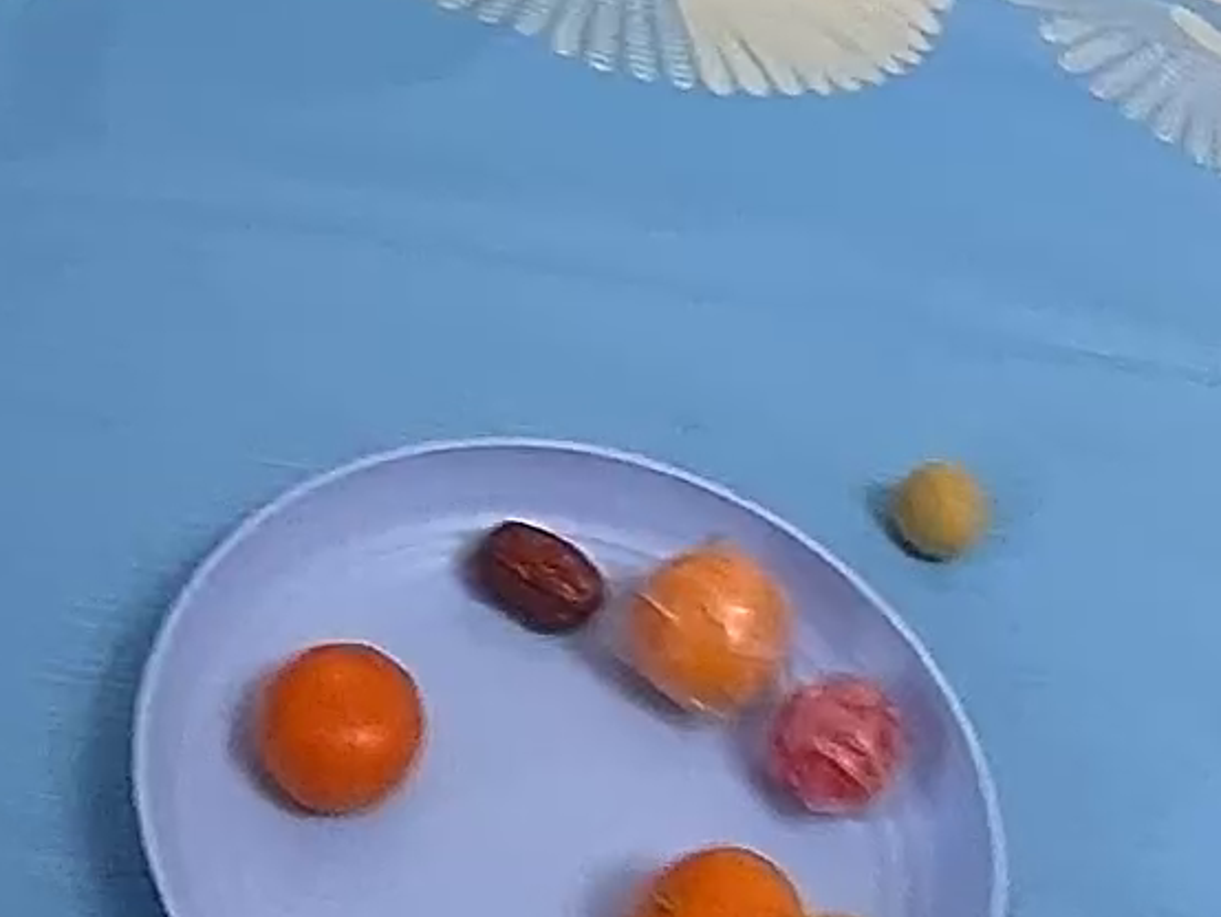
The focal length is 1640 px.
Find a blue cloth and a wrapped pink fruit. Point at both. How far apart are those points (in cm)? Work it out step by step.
Blue cloth: pixel (1219, 726), depth ~ 42.1 cm
Wrapped pink fruit: pixel (843, 746), depth ~ 36.6 cm
Difference across the image ~ 12.9 cm
Depth difference = 42.1 - 36.6 = 5.5 cm
Total distance = sqrt(difference across the image**2 + depth difference**2) = sqrt(12.9**2 + 5.5**2) = 14.0 cm
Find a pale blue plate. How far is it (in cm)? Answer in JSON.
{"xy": [212, 677], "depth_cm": 36.2}
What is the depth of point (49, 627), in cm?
37.7
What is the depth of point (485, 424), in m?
0.45
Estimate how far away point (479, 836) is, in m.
0.36
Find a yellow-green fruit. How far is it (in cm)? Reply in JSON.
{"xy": [937, 512], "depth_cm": 43.8}
